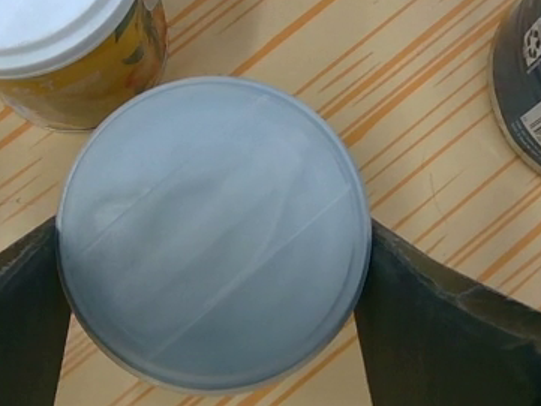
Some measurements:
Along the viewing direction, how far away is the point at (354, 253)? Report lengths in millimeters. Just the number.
127
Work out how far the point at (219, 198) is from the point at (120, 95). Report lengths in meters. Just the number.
0.067
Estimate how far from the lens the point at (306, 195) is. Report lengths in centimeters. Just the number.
12.8
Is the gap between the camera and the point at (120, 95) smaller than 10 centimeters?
No
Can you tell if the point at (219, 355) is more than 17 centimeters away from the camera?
No
